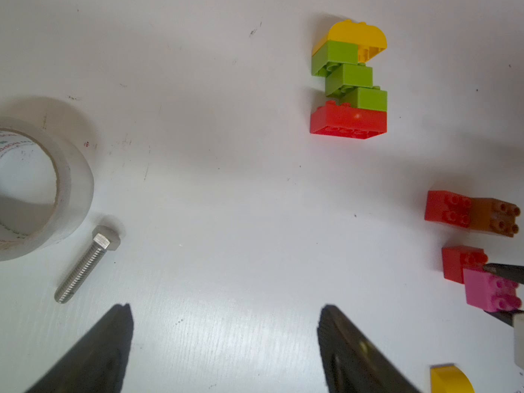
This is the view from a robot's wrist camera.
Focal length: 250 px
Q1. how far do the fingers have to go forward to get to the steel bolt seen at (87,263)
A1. 3.7 inches

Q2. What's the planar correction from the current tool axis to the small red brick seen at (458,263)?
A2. 9.6 inches to the right / 4.2 inches down

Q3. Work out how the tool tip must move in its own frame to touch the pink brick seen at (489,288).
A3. 9.6 inches to the right / 4.1 inches down / 3.9 inches forward

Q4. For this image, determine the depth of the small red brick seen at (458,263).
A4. 10.3 inches

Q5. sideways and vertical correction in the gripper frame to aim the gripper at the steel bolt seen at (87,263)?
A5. 4.5 inches to the left / 2.7 inches down

